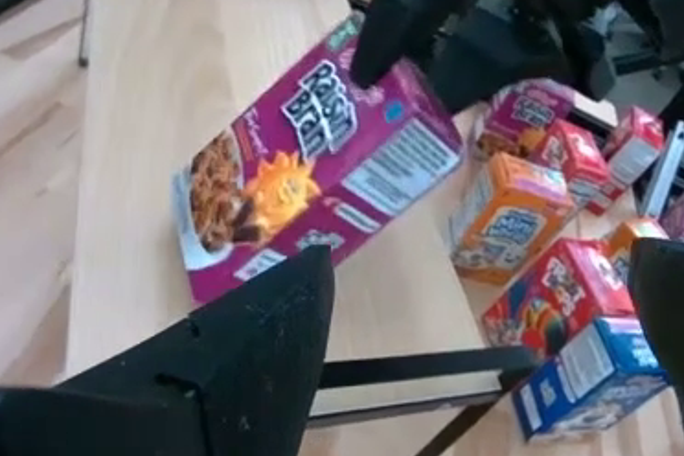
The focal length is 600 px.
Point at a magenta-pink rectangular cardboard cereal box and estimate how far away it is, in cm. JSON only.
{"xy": [335, 151], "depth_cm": 22.8}
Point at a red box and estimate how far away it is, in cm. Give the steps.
Pixel: (569, 289)
Edge pixels: (531, 263), (569, 337)
Apparent size = sqrt((569 - 531)^2 + (337 - 263)^2) = 83 px
Real size ≈ 6.6 cm
Distance from the camera = focal length * real size / apparent size = 600 * 6.6 / 83 = 47.7 cm
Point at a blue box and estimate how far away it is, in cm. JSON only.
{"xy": [596, 381], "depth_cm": 41.8}
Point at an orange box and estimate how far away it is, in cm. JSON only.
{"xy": [512, 216], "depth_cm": 50.9}
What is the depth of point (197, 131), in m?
0.339
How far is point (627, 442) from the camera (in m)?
0.522
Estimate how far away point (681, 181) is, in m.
0.906
